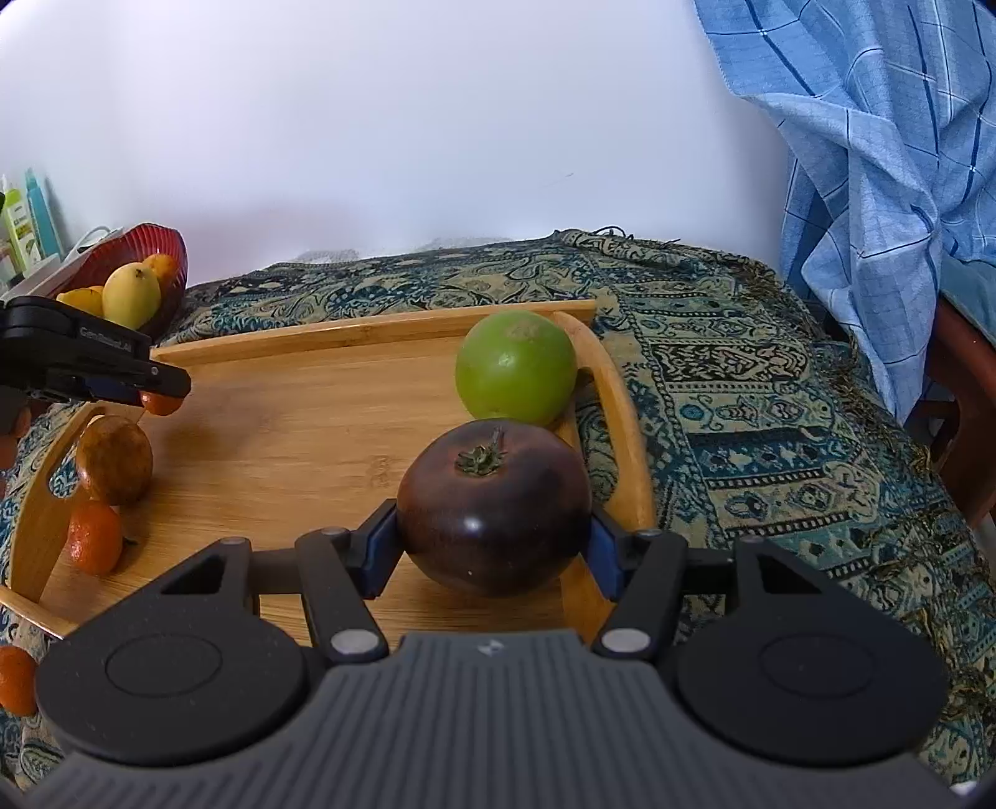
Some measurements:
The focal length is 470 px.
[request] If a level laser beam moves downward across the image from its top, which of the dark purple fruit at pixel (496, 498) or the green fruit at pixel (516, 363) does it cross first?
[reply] the green fruit
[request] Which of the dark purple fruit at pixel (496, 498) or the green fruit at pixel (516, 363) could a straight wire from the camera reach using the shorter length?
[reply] the dark purple fruit
